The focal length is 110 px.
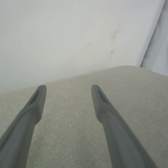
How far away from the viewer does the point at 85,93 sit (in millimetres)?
272

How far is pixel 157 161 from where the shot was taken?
0.499 feet

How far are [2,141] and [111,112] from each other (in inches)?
2.52

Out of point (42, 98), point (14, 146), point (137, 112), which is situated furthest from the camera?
point (137, 112)

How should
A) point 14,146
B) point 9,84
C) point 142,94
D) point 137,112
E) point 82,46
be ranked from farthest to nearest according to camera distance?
point 82,46 > point 9,84 > point 142,94 > point 137,112 > point 14,146

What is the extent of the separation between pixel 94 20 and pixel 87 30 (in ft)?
0.177

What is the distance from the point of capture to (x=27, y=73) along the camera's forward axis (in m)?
0.406

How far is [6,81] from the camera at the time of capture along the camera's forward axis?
366 mm

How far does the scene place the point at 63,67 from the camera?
50.9 centimetres

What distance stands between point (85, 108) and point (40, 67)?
0.294 m

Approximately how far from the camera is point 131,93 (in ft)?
0.994

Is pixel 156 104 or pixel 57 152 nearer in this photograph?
pixel 57 152

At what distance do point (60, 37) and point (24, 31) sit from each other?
0.138 meters

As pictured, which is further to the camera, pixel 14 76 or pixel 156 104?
pixel 14 76

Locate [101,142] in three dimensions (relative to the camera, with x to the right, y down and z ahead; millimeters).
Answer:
(24, 80, 163)

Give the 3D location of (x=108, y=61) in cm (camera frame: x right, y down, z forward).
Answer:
(15.1, -14.0, 72.0)

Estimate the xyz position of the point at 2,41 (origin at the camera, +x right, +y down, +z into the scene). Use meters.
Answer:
(-0.241, -0.125, 0.311)

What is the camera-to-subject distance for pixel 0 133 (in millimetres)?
146

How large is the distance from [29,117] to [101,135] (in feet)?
0.425

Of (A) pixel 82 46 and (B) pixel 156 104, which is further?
(A) pixel 82 46

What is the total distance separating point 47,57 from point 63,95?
0.241 m

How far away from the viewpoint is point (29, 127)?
0.223ft

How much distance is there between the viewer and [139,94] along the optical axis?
30.5 cm
